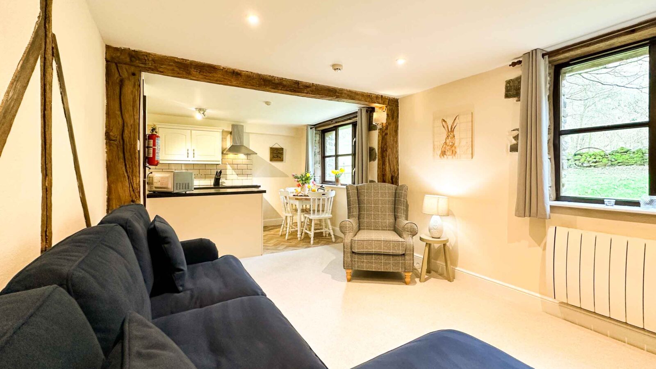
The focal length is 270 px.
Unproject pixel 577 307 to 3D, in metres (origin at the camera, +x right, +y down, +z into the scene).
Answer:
(2.11, 1.04, 2.31)

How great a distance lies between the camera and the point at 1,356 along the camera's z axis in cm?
46

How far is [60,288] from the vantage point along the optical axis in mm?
689

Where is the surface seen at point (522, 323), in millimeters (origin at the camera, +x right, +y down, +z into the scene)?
(1648, 1179, 2316)

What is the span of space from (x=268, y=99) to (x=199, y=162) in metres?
2.39

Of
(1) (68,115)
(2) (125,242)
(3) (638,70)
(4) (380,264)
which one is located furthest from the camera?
(4) (380,264)

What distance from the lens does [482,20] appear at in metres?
1.96

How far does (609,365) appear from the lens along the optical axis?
1.82 meters

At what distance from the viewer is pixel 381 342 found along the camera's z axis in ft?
6.66

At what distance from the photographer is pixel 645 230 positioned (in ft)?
6.48

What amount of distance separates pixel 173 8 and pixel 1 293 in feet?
6.23

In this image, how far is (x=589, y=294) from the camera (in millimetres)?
2143

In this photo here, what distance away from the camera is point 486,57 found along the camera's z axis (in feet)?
8.50

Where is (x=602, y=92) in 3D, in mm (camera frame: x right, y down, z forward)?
(2282, -763, 2277)

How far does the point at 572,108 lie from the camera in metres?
2.45

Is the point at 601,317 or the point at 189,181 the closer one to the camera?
the point at 601,317

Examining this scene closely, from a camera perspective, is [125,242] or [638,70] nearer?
[125,242]

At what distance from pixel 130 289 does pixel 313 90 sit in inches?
115

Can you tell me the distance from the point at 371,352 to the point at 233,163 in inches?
204

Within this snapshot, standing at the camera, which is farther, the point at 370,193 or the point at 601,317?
the point at 370,193

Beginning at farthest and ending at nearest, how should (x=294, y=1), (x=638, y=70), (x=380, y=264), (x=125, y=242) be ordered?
(x=380, y=264), (x=638, y=70), (x=294, y=1), (x=125, y=242)

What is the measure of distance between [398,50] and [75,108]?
240cm

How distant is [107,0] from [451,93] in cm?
330
